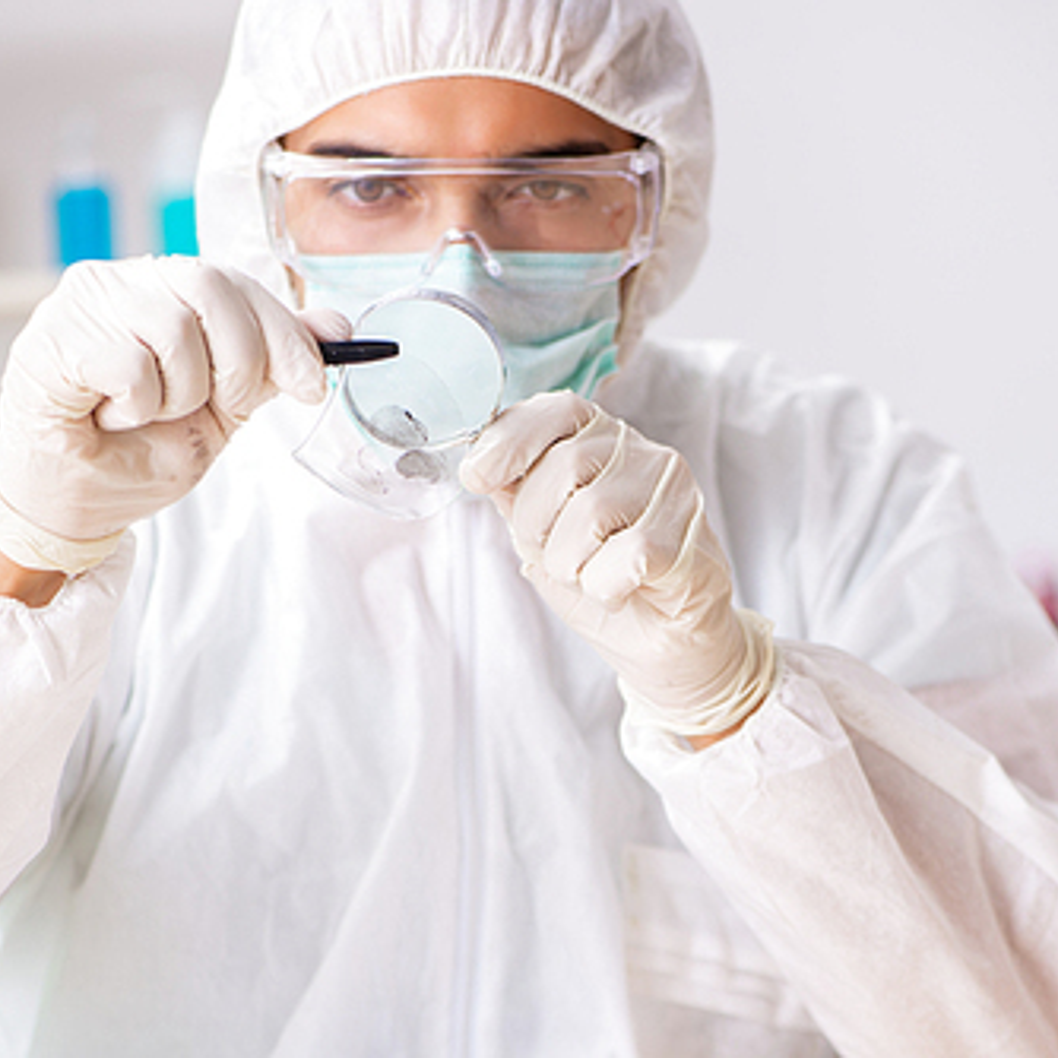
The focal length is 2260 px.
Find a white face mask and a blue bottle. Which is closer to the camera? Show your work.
White face mask: at (521, 308), depth ≈ 92.2 cm
Blue bottle: at (80, 197), depth ≈ 154.0 cm
Compare the depths: 92.2 < 154.0
Closer to the camera: white face mask
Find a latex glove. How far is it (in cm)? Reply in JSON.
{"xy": [131, 400], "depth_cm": 77.6}
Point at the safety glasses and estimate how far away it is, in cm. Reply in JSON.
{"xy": [470, 207], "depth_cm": 91.0}
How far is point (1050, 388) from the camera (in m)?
1.78
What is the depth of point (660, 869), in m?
0.94
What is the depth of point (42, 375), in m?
0.78
